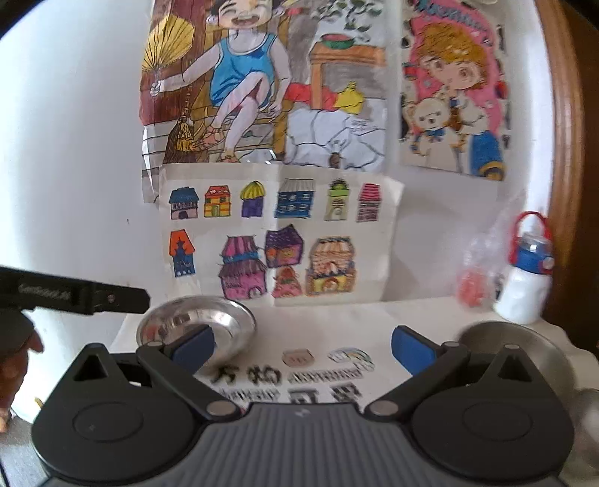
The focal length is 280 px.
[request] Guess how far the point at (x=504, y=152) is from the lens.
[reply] about 0.410 m
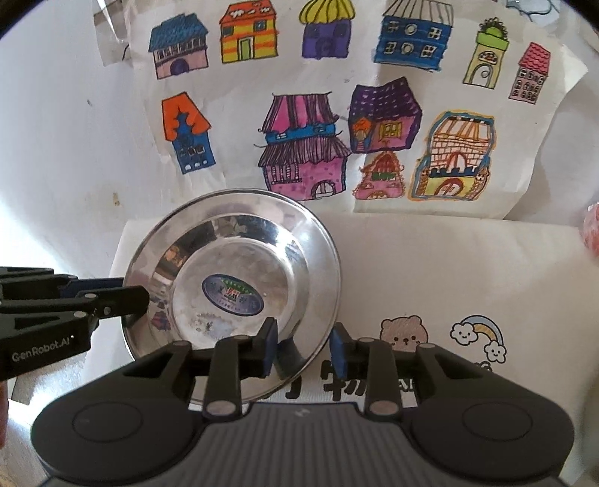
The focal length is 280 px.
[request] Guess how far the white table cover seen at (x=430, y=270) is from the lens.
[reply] about 0.230 m
